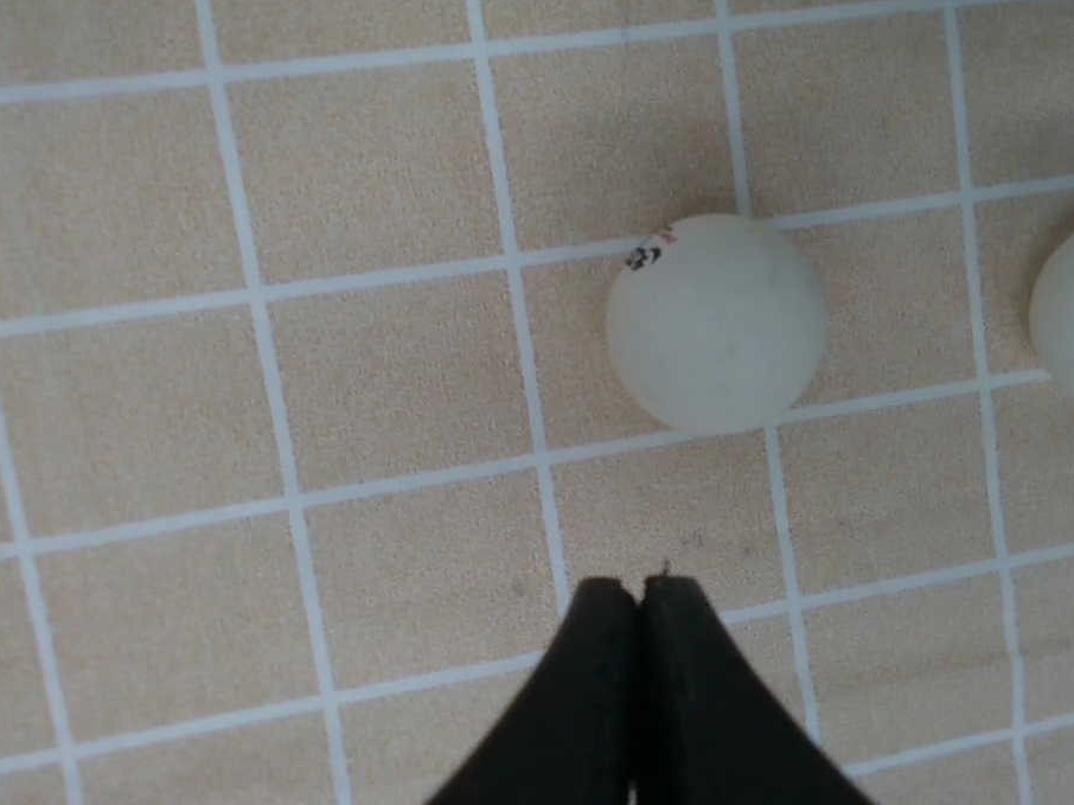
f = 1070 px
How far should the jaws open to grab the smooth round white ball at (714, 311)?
1.5 in
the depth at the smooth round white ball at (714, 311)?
6.9 in
